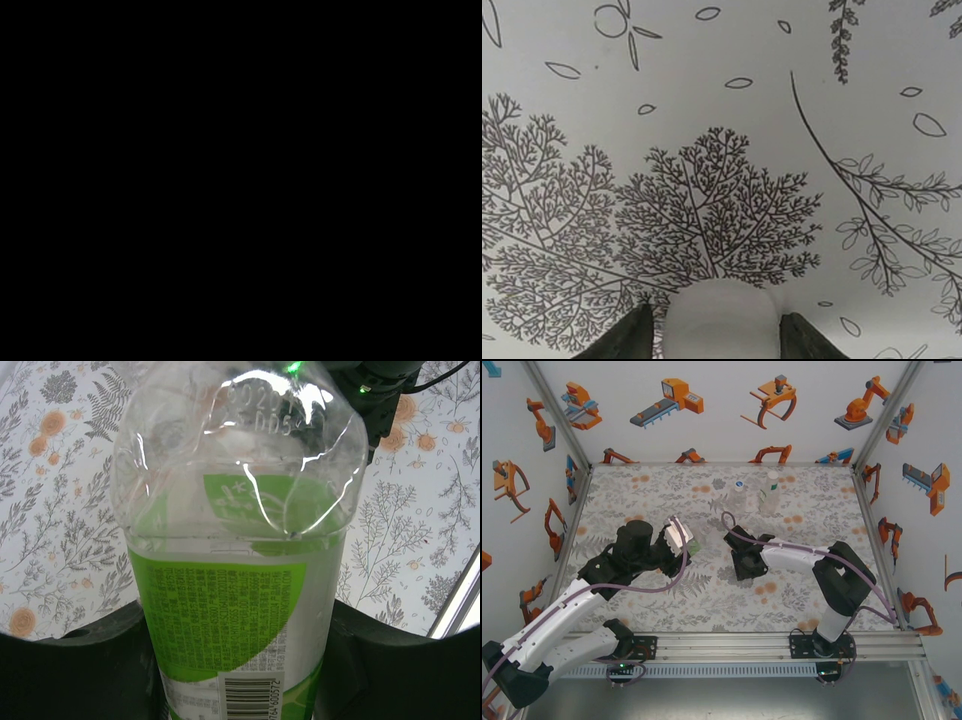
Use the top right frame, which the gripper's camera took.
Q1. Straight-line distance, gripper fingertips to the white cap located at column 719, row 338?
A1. Around 0.9 centimeters

